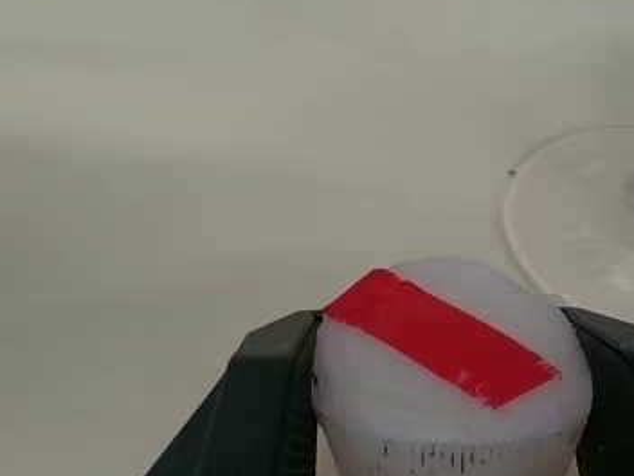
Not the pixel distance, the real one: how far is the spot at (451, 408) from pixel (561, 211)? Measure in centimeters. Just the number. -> 8.9
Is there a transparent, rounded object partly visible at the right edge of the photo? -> Yes, a transparent, rounded object is partly visible at the right edge.
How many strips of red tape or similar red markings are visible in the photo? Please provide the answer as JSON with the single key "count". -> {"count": 1}
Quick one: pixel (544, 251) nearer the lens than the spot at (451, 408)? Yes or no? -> no
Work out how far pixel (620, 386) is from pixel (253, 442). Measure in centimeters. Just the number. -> 3.9
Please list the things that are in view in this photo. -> The photo shows a white rounded object bearing a red strip, dark gripper fingers on either side of it, a clear round object, and a pale surface.
